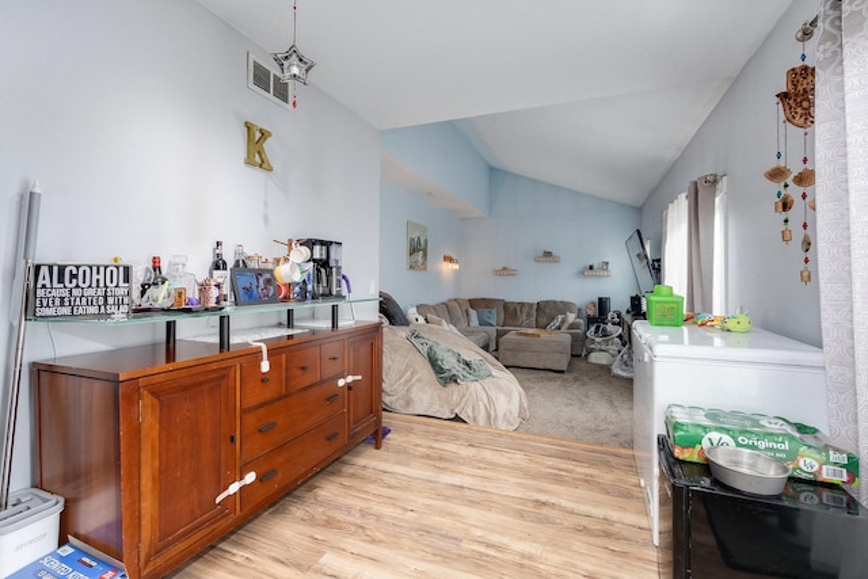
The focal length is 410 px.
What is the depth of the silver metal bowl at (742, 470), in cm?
116.2
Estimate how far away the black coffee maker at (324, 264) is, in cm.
249.8
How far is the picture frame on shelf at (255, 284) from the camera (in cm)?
191.9
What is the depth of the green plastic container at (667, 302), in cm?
209.2
